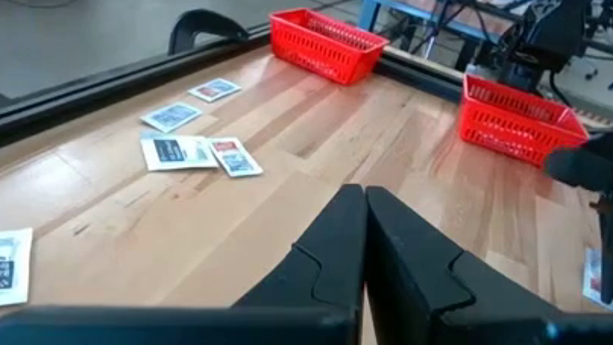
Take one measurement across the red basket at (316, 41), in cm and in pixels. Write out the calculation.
Physical span ≈ 15.1 cm
Opposite edges: (272, 25), (373, 65)
Span in the image = √((373 − 272)² + (65 − 25)²) = 109 px
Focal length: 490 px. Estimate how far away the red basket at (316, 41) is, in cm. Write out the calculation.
Distance from the camera = focal length × physical span ÷ span in the image = 490 × 15.1 ÷ 109 = 67.9 cm
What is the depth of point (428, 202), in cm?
44.9
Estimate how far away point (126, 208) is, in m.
0.337
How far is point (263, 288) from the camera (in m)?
0.062
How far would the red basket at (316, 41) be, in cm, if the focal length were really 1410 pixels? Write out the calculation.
Distance from the camera = focal length × physical span ÷ span in the image = 1410 × 15.1 ÷ 109 = 195.3 cm
